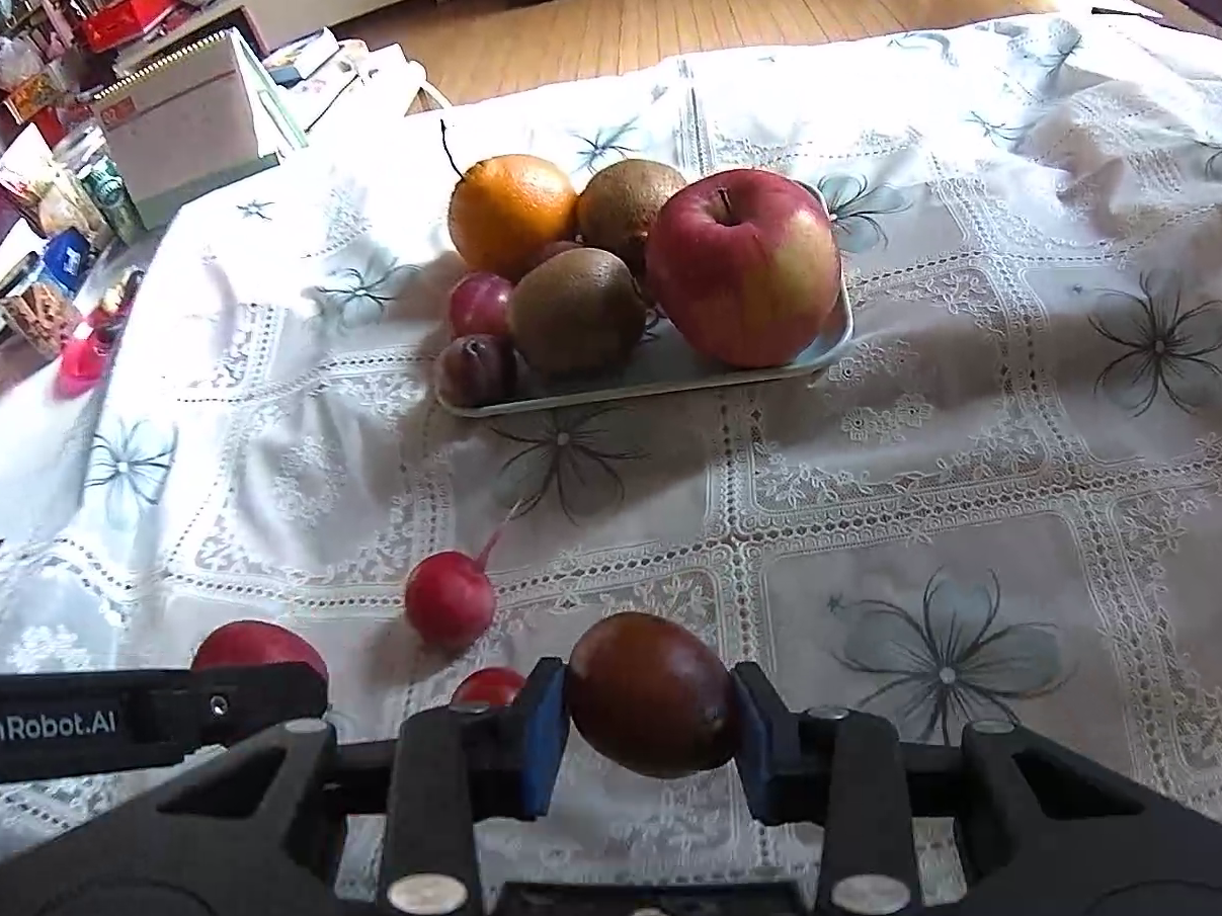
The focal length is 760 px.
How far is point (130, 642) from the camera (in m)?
0.30
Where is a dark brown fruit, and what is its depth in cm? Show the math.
Location: (648, 690)
Edges: (636, 612), (661, 777)
Apparent size = sqrt((661 - 636)^2 + (777 - 612)^2) = 167 px
Actual size ≈ 3.0 cm
Distance from the camera = focal length * actual size / apparent size = 760 * 3.0 / 167 = 13.7 cm
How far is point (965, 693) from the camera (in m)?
0.23
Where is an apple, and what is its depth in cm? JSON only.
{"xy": [744, 266], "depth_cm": 26.4}
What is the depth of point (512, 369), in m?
0.33
